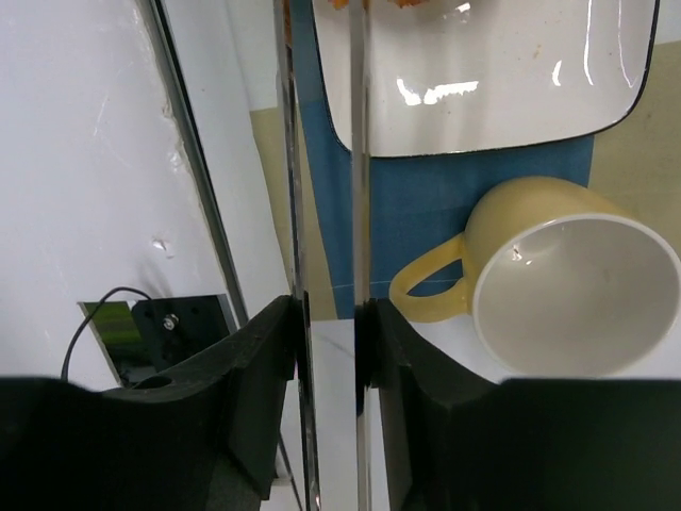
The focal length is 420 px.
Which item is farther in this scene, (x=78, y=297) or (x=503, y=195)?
(x=78, y=297)

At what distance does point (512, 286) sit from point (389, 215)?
0.086 meters

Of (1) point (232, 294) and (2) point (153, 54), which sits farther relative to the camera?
(1) point (232, 294)

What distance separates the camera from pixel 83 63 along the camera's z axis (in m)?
0.250

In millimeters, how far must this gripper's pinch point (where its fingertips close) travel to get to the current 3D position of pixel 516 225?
81

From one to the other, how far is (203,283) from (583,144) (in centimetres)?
25.9

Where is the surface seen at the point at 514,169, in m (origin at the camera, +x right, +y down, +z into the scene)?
(0.094, -0.047, 0.238)

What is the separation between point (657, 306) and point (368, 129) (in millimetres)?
154

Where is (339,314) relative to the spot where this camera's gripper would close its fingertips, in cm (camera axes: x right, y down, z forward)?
(-0.1, 2.4, 14.5)

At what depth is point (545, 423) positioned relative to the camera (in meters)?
0.032

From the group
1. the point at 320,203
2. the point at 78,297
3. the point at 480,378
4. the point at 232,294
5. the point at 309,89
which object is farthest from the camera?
the point at 78,297

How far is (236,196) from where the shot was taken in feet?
0.906

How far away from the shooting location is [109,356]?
0.348m

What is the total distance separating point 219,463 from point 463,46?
210 millimetres

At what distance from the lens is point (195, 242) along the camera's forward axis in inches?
11.39

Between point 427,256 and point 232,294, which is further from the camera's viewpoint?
point 232,294

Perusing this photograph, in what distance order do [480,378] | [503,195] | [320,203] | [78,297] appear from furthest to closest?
[78,297] → [320,203] → [503,195] → [480,378]

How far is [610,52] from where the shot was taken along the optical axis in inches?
7.64

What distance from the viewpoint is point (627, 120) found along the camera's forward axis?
0.714ft

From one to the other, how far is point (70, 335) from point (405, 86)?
0.331m

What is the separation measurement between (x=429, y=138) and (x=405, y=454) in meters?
0.181

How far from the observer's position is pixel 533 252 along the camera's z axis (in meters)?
0.259

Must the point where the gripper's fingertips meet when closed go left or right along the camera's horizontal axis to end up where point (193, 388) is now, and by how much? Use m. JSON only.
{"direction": "left", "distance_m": 0.021}

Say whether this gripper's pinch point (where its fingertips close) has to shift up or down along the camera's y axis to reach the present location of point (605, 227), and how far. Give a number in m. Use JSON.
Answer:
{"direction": "up", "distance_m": 0.030}

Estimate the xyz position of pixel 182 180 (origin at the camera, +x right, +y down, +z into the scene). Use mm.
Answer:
(-110, -47, 272)

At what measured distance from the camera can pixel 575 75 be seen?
20.1 cm

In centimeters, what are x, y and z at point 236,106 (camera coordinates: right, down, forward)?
(-6.9, -8.8, 25.2)
